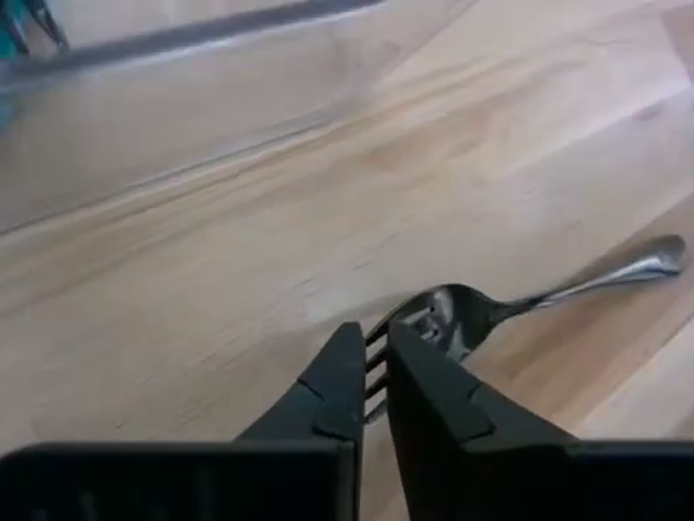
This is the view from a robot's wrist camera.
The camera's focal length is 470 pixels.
The steel fork at pixel (x=551, y=298) is at a depth of 16.4 cm.
The real-world distance between the surface at (x=25, y=484) and the steel fork at pixel (x=551, y=298) is approximately 16.1 cm.
The surface at (x=25, y=484) appears at a camera distance of 3.4 cm.
Measured from the camera, the surface at (x=609, y=264) is 17.9 cm away.
The photo places the surface at (x=44, y=242) at a depth of 10.6 cm.
The surface at (x=44, y=242) and the surface at (x=185, y=113) sit about 4.8 cm from each other.
Of the surface at (x=557, y=259) and the surface at (x=236, y=34), the camera is farther from the surface at (x=557, y=259).
Relative to the camera, the surface at (x=185, y=113) sits at a depth of 12.3 cm.
